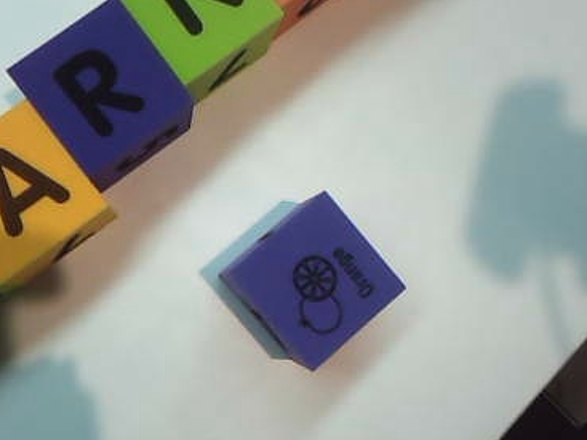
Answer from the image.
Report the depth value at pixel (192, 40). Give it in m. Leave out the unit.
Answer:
0.28
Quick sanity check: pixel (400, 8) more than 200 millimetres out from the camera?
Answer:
Yes.
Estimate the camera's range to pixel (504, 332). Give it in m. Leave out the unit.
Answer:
0.35
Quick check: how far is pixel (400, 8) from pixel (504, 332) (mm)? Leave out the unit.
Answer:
161
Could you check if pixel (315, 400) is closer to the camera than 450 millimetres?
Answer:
Yes.
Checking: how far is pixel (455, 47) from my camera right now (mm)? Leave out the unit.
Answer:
354
